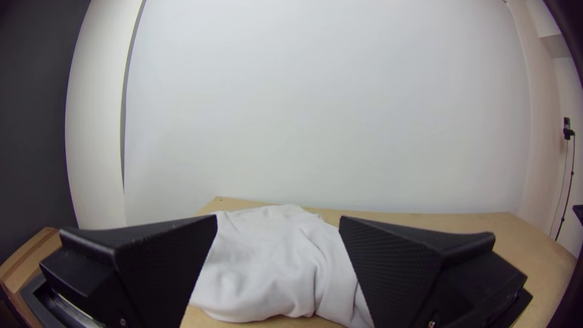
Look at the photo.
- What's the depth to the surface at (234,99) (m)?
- Depth: 0.549 m.
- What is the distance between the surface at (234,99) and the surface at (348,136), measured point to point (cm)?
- My estimate is 32.6 cm.
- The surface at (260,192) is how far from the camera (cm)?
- That's 58.6 cm.
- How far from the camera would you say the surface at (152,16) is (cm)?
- It's about 51.9 cm away.
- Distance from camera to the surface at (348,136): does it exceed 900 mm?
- No.
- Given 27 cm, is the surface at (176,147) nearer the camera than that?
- No.
